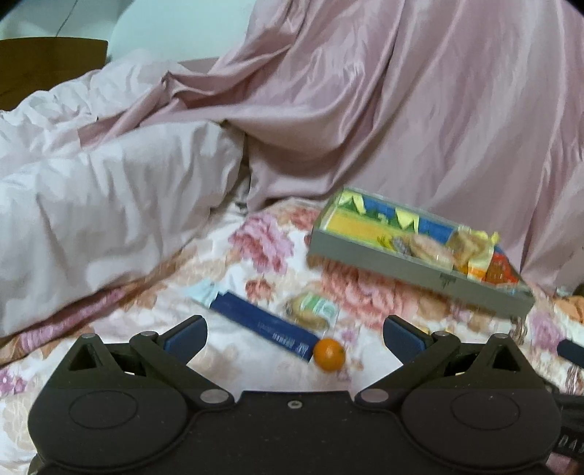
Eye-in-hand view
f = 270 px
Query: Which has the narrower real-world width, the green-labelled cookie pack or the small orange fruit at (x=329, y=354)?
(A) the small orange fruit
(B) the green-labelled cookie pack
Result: A
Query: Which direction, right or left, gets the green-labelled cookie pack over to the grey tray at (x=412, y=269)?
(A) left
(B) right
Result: B
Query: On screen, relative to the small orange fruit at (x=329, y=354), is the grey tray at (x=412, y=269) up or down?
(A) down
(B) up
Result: B
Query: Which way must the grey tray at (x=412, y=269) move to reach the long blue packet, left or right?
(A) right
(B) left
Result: B
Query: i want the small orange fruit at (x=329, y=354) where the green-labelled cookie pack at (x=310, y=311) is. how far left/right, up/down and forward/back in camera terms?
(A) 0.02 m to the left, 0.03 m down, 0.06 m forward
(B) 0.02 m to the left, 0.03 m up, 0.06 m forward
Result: B
